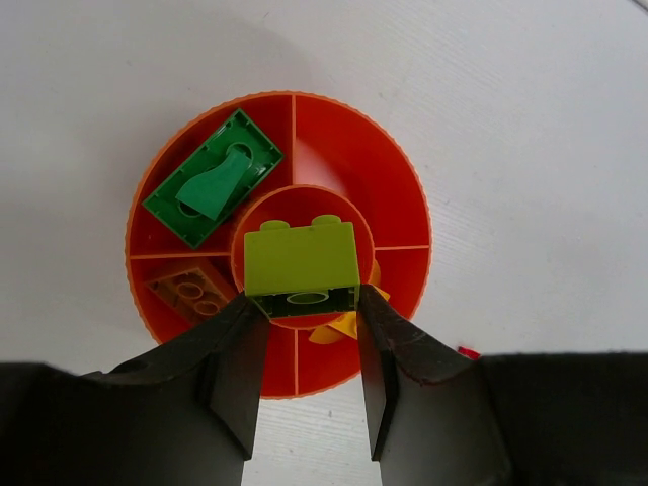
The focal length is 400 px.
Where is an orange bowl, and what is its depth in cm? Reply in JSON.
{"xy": [397, 182], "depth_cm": 21.3}
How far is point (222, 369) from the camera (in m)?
0.082
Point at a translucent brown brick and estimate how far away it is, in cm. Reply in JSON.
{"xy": [193, 294], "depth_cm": 19.1}
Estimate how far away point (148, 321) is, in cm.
17.4
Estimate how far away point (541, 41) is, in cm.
32.5
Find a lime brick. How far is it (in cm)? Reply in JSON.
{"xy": [302, 258], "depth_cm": 12.7}
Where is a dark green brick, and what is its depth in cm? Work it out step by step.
Pixel: (261, 152)
Edges: (168, 227), (262, 133)
Apparent size = sqrt((262 - 168)^2 + (227 - 133)^2) = 133 px
Physical size ≈ 6.1 cm
Depth = focal length * physical size / apparent size = 400 * 6.1 / 133 = 18.3 cm
